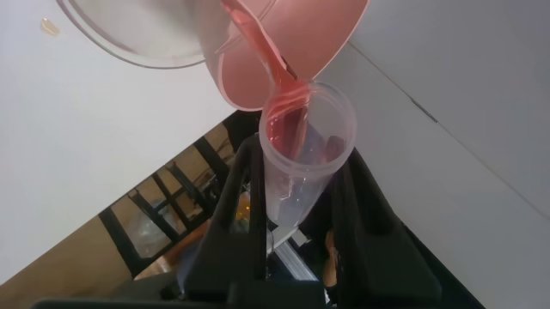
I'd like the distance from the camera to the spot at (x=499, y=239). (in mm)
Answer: 384 mm.
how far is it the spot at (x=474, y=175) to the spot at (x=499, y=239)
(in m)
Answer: 0.102 m.
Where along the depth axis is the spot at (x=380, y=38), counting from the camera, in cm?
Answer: 35.8 cm.
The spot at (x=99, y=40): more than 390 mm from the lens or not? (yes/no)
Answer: No.
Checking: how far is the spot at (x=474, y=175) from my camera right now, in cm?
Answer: 37.0 cm.
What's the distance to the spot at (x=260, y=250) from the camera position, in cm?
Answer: 7.9 cm.
